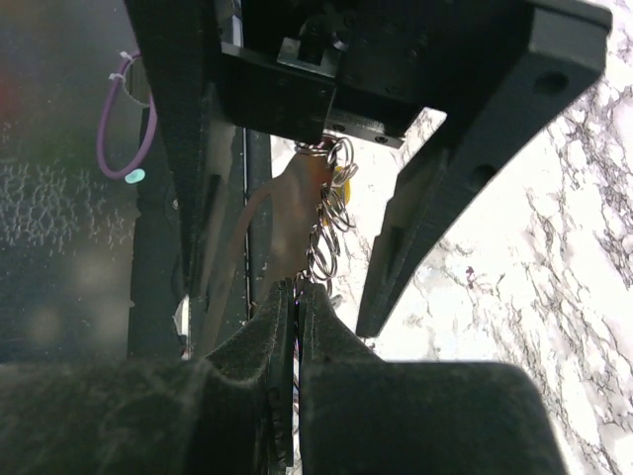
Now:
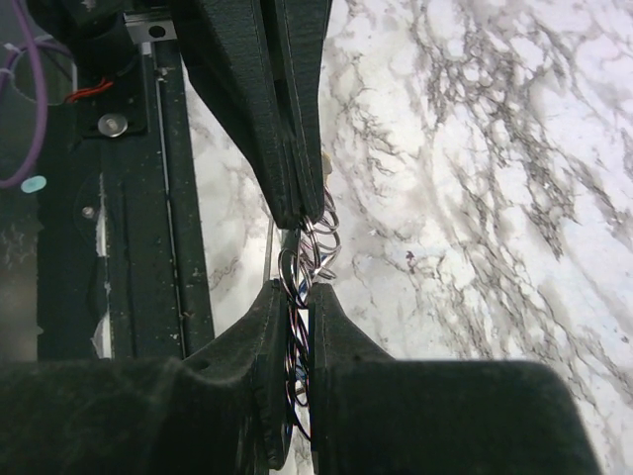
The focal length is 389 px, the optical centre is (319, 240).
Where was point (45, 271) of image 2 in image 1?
[138, 253]
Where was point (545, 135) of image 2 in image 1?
[626, 159]
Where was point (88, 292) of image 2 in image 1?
[172, 275]
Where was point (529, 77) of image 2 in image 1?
[615, 97]
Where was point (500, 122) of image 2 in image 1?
[578, 143]
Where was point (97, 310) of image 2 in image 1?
[179, 291]
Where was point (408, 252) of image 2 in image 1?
[469, 267]
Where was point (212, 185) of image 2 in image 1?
hidden
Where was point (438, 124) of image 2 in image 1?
hidden
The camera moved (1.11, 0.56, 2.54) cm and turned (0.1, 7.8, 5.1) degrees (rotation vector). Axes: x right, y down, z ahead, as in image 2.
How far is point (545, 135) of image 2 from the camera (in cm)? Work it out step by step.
Same point in image 1: (626, 159)
Lens distortion: small
With the camera's turn undone = (626, 159) rotated by (-0.1, -7.8, -5.1) degrees = (541, 144)
Parallax in y = 144 - 135 = 9 px, too small to triangulate
Estimated depth ≈ 47.9 cm
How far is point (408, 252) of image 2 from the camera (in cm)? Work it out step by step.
Same point in image 1: (469, 267)
Lens distortion: small
With the camera's turn undone = (469, 267) rotated by (-0.1, -7.8, -5.1) degrees = (413, 256)
Parallax in x = 413 - 408 = 5 px, too small to triangulate
Estimated depth ≈ 41.1 cm
